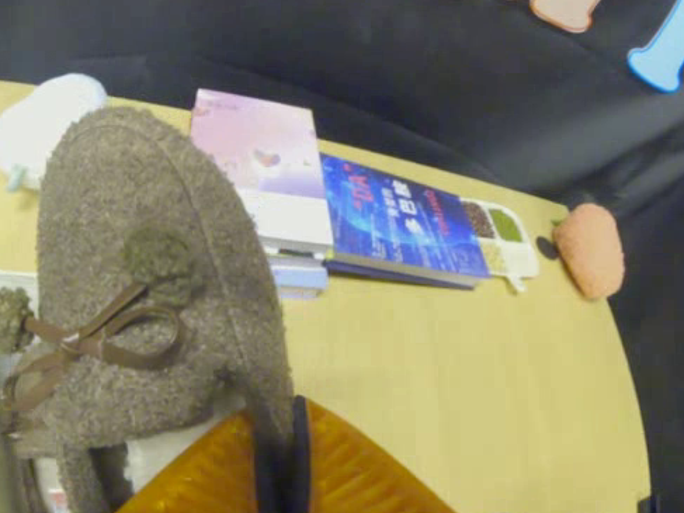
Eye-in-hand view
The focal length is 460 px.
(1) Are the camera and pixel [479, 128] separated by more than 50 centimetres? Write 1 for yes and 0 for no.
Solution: 1
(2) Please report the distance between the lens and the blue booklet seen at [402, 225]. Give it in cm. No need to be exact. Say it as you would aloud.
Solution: Sixty-one centimetres.
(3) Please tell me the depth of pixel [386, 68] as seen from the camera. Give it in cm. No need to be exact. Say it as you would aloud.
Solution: Seventy-eight centimetres.
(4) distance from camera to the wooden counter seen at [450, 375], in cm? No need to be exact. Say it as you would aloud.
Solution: Fifty-five centimetres.
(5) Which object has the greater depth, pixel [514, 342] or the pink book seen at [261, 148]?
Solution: Pixel [514, 342].
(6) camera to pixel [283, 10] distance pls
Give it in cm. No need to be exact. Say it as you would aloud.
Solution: Sixty-seven centimetres.
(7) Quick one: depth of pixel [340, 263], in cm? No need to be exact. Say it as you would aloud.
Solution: Fifty-four centimetres.
